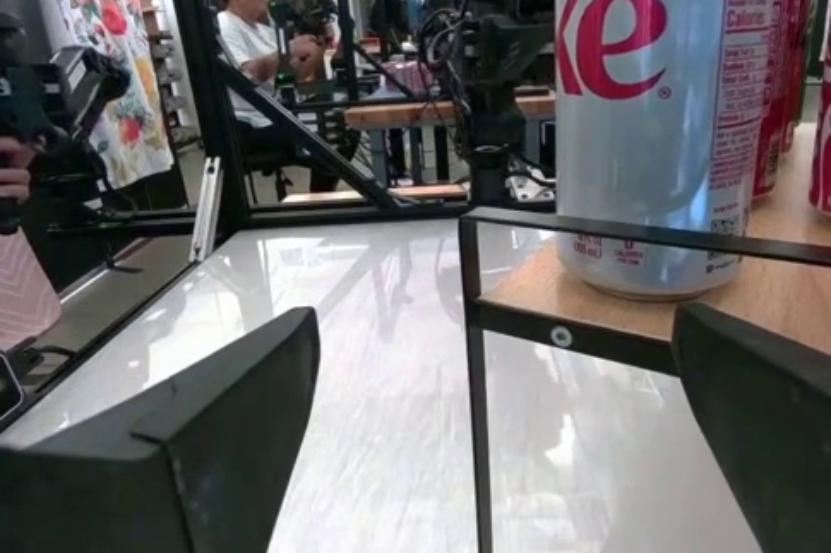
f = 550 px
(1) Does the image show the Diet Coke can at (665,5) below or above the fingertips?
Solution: In the image, the Diet Coke can at (665,5) is above the fingertips.
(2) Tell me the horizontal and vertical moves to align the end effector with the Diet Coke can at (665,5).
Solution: The planar move that aligns the end effector with the Diet Coke can at (665,5) is 4.8 centimetres to the right and 6.5 centimetres up.
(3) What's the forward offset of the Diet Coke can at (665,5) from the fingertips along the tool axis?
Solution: The Diet Coke can at (665,5) lies ahead of the gripper tips, along the gripper axis, by 6.8 centimetres.
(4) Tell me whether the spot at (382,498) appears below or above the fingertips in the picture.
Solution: The spot at (382,498) appears below the fingertips in the picture.
